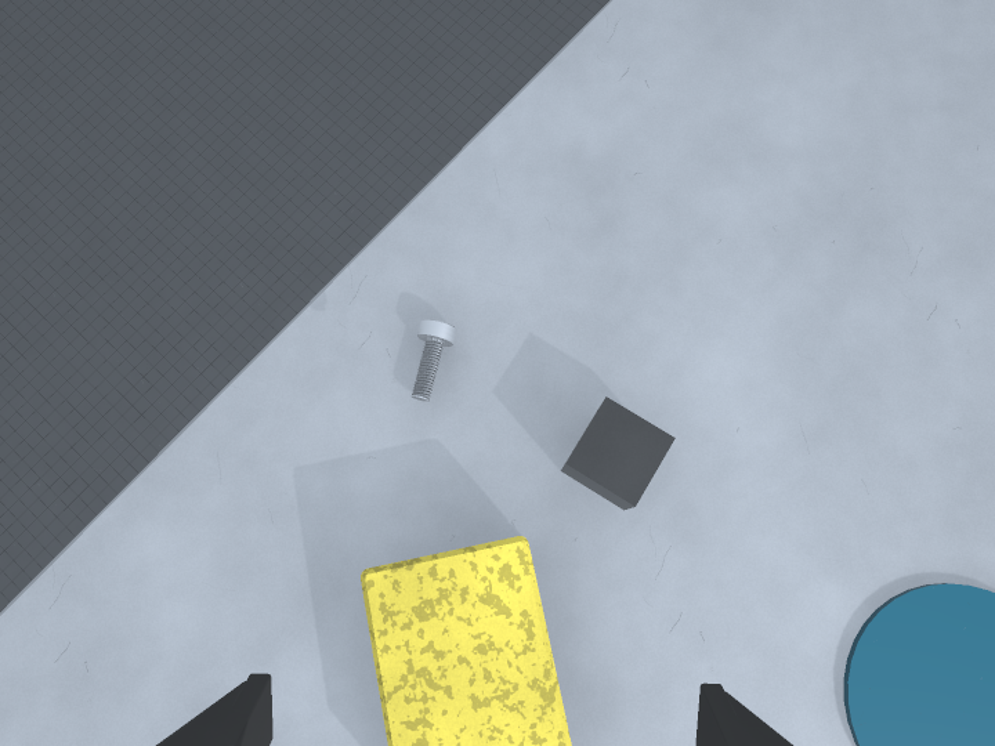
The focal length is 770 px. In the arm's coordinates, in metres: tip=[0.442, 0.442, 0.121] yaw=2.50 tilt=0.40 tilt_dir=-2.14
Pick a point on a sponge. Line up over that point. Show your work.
Sponge: pixel (465, 649)
Going straight down, the gripper lands at: (494, 652)
Error right in the picture ≈ -0.011 m
Error up in the picture ≈ 0.001 m
Picture right, in the arm's axes = (cos(yaw), sin(yaw)) = (cos(2.50), sin(2.50)) = (-0.801, 0.598)
Picture up, in the arm's axes = (-sin(yaw), cos(yaw)) = (-0.598, -0.801)
Move = error right × picture right + error up × picture up = -0.011 × (-0.801, 0.598) + 0.001 × (-0.598, -0.801) = (0.008, -0.007) m
New position = tip + move = (0.442, 0.442) + (0.008, -0.007) = (0.450, 0.435) m
Length of the move = √(0.008² + (-0.007)²) = 0.011 m
Lined up already (within 0.02 m)? 0.011 < 0.02, so yes
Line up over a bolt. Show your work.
Bolt: pixel (431, 354)
Going straight down, the gripper lands at: (494, 652)
Error right in the picture ≈ -0.029 m
Error up in the picture ≈ 0.111 m
Picture right, in the arm's axes = (cos(yaw), sin(yaw)) = (cos(2.50), sin(2.50)) = (-0.801, 0.598)
Picture up, in the arm's axes = (-sin(yaw), cos(yaw)) = (-0.598, -0.801)
Move = error right × picture right + error up × picture up = -0.029 × (-0.801, 0.598) + 0.111 × (-0.598, -0.801) = (-0.043, -0.106) m
New position = tip + move = (0.442, 0.442) + (-0.043, -0.106) = (0.399, 0.336) m
Length of the move = √((-0.043)² + (-0.106)²) = 0.114 m
Lined up already (within 0.02 m)? 0.114 ≥ 0.02, so no
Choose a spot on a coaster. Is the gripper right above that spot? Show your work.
Coaster: pixel (925, 670)
Going straight down, the gripper lands at: (494, 652)
Error right in the picture ≈ 0.161 m
Error up in the picture ≈ -0.007 m
Picture right, in the arm's axes = (cos(yaw), sin(yaw)) = (cos(2.50), sin(2.50)) = (-0.801, 0.598)
Picture up, in the arm's axes = (-sin(yaw), cos(yaw)) = (-0.598, -0.801)
Move = error right × picture right + error up × picture up = 0.161 × (-0.801, 0.598) + (-0.007) × (-0.598, -0.801) = (-0.125, 0.102) m
New position = tip + move = (0.442, 0.442) + (-0.125, 0.102) = (0.317, 0.544) m
Length of the move = √((-0.125)² + 0.102²) = 0.161 m
Lined up (within 0.02 m)? 0.161 ≥ 0.02, so no
